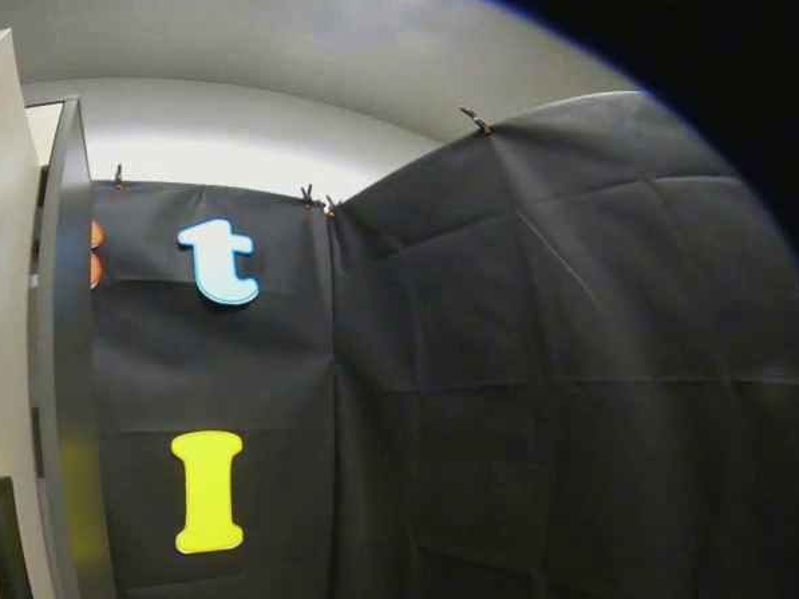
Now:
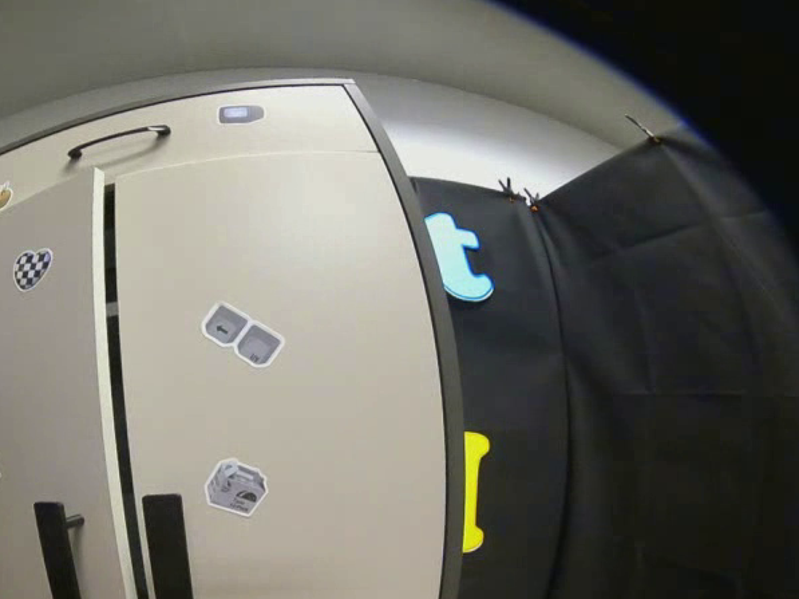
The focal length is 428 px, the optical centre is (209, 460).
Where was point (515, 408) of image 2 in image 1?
[273, 407]
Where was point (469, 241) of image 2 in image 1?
[242, 247]
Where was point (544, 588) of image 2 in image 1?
[323, 584]
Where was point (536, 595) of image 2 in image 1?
[315, 591]
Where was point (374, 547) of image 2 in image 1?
out of view
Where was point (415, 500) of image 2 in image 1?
hidden
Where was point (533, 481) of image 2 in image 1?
[295, 479]
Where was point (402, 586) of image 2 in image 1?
hidden
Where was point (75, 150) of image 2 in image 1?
out of view
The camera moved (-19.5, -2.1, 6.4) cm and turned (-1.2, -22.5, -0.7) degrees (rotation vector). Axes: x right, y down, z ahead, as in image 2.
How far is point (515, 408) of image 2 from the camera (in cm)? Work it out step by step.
Match in image 1: (273, 407)
Lens distortion: too large to triangulate
Depth by eye ~ 84.9 cm
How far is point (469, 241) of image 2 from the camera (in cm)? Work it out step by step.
Match in image 1: (242, 247)
Lens distortion: too large to triangulate
Depth by eye ~ 81.8 cm
